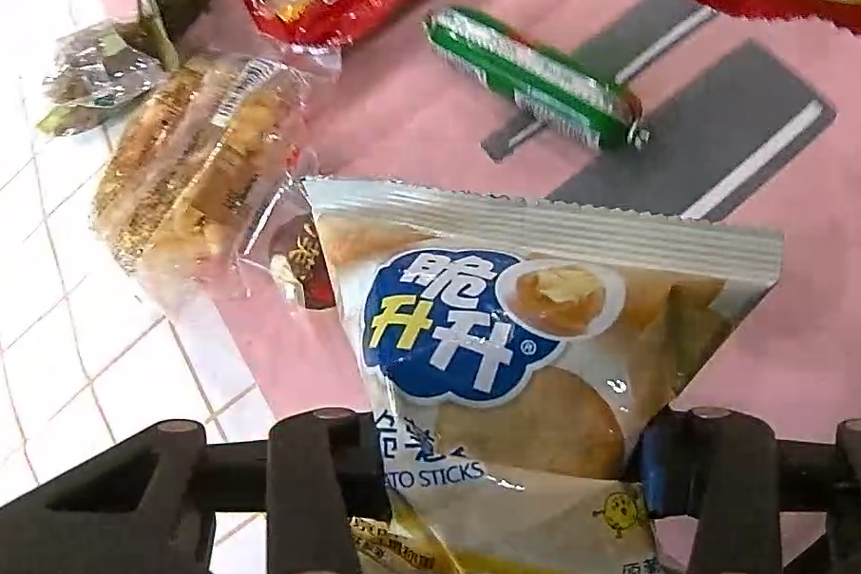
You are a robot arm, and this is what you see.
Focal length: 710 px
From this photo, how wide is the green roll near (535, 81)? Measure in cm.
2.2

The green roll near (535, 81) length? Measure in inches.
3.4

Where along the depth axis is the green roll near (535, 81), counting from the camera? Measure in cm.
22.0

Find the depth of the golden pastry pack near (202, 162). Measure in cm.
22.2

